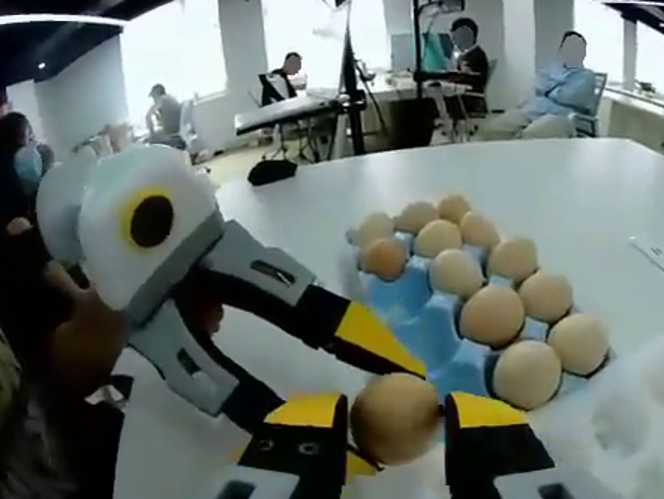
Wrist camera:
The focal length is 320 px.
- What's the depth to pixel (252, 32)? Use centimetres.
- 365.7 centimetres.
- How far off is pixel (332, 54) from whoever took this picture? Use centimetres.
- 68.7 centimetres.
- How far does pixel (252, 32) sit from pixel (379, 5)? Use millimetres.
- 1847 millimetres.
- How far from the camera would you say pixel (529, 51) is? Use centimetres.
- 284.3 centimetres.
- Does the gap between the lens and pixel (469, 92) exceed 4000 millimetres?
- Nope.
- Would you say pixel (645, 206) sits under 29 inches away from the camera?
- Yep.
